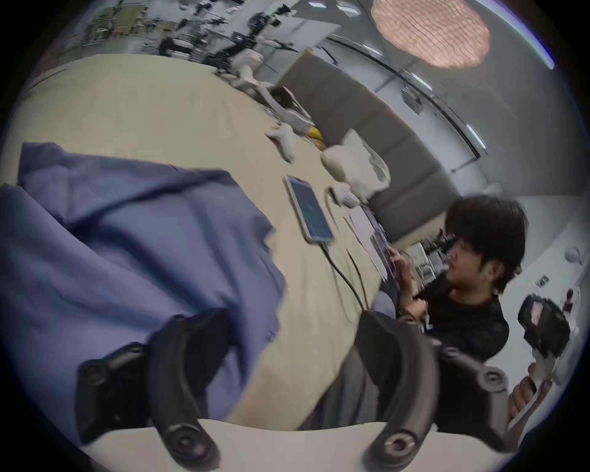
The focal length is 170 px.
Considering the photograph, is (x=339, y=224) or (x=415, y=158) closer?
(x=339, y=224)

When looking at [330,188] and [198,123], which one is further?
[330,188]

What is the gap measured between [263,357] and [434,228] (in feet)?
2.268

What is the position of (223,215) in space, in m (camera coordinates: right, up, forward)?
(-0.075, 0.022, 0.170)

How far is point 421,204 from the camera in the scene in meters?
0.537

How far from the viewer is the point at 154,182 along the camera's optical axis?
127 mm

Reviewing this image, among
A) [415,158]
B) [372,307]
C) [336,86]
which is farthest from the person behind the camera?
[336,86]

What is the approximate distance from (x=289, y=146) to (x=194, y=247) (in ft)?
1.089

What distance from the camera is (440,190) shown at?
479 mm

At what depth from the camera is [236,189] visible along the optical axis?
0.676 feet

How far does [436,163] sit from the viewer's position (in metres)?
0.469

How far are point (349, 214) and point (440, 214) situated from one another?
1.335ft

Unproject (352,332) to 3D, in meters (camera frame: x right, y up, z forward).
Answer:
(0.086, -0.145, 0.228)

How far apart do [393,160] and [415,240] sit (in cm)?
32.1

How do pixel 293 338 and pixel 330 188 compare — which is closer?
pixel 293 338

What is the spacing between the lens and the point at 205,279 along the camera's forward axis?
126 millimetres

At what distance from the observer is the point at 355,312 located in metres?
0.258

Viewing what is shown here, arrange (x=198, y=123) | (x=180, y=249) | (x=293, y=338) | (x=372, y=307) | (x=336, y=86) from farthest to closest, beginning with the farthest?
(x=336, y=86), (x=372, y=307), (x=198, y=123), (x=293, y=338), (x=180, y=249)

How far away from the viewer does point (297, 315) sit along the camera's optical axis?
0.600 feet

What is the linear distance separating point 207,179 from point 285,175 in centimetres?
16.5

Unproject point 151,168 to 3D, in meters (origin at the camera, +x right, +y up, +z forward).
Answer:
(-0.154, 0.073, 0.135)

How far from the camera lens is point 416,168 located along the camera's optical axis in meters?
0.516

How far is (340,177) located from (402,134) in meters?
0.320
